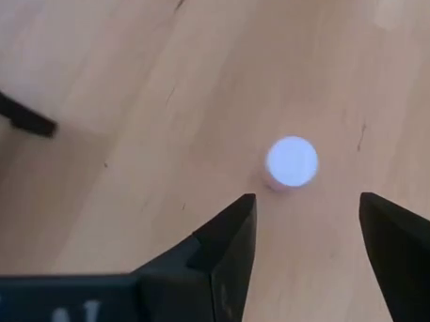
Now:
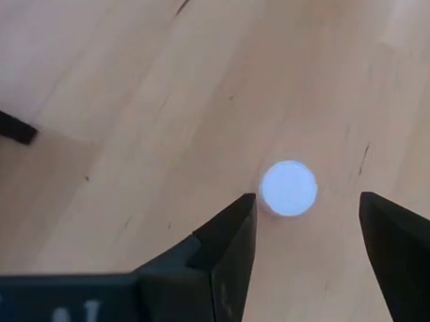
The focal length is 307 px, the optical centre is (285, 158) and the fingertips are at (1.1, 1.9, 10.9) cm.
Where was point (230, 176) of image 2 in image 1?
[237, 160]
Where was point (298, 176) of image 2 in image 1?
[301, 149]
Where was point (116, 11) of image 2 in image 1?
[119, 11]
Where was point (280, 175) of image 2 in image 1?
[284, 149]
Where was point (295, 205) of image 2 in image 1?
[299, 176]
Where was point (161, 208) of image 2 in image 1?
[174, 193]
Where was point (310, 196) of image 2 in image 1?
[312, 168]
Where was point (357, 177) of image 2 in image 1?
[355, 153]
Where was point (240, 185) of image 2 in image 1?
[246, 167]
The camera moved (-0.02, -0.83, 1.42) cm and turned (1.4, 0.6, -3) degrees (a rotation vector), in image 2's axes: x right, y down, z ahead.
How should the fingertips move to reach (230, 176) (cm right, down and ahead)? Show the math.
Same point in image 1: (237, 160)
Lens distortion: small, but the point shifts too little to triangulate reliably
Estimated depth ≈ 20.2 cm
Right of the camera = (x − centre x) × depth / focal length = (230 − 285) × 20.2 / 307 = -3.6 cm
Down from the camera = (y − centre y) × depth / focal length = (176 − 158) × 20.2 / 307 = 1.2 cm
From the fingertips = (right, down, depth) − fingertips = (-3.6, 1.2, 20.2) − (1.1, 1.9, 10.9) = (-4.7, -0.7, 9.3) cm
Between the fingers? no
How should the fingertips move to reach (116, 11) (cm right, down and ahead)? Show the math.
Same point in image 1: (119, 11)
Lens distortion: small
With the camera's turn undone = (119, 11) rotated by (-1.4, -0.6, 3) degrees = (124, 11)
Disparity in x = 124 − 116 = 8 px, too small to triangulate
Estimated depth ≈ 21.5 cm
Right of the camera ≈ -12.0 cm
Down from the camera ≈ -10.4 cm
From the fingertips = (right, down, depth) − fingertips = (-12.0, -10.4, 21.5) − (1.1, 1.9, 10.9) = (-13.1, -12.3, 10.6) cm
Between the fingers? no
